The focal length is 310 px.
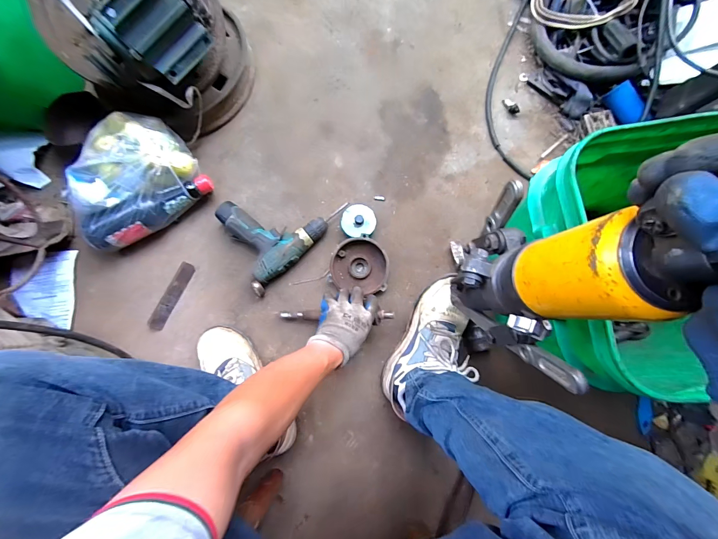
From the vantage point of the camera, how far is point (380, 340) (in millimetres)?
661

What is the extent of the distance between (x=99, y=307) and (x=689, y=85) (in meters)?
1.211

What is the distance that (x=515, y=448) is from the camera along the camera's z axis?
302 mm

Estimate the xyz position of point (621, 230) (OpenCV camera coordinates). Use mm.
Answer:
(150, -22, 179)

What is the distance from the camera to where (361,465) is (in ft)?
2.015

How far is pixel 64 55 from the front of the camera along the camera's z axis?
0.549 metres

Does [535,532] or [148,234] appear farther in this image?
[148,234]

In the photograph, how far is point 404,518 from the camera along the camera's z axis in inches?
23.28

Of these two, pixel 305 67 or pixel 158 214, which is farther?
pixel 305 67

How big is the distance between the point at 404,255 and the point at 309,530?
56.5 cm

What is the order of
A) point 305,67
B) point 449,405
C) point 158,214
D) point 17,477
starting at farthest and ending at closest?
point 305,67 > point 158,214 > point 449,405 > point 17,477

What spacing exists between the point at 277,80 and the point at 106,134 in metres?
0.368

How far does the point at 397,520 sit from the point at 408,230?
1.864 feet

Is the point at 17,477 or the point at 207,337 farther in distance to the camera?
the point at 207,337

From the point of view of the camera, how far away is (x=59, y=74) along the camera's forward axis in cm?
68.2

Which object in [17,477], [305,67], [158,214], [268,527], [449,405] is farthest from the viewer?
[305,67]

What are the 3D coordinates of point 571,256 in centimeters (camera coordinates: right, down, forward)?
(13.9, -0.9, 20.6)

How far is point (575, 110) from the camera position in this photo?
0.658m

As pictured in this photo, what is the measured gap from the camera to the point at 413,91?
27.87 inches

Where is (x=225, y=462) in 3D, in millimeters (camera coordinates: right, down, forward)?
(-115, 166, 270)

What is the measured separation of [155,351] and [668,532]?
2.533ft

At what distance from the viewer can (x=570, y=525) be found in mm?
211

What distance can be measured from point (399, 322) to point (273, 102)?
57.4 centimetres
